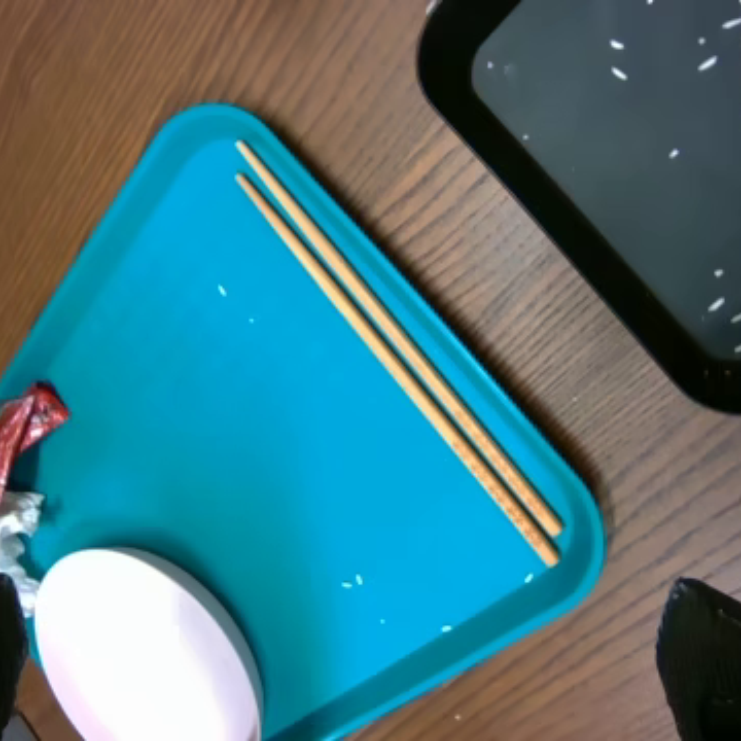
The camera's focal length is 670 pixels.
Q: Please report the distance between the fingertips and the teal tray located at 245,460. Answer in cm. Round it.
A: Around 29 cm to the teal tray located at 245,460.
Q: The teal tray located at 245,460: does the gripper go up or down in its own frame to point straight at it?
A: For pointing at the teal tray located at 245,460, the required vertical shift in the gripper's frame is down.
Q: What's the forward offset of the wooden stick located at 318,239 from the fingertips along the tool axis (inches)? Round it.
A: 10 in.
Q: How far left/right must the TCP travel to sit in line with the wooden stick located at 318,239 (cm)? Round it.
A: Around 1 cm to the left.
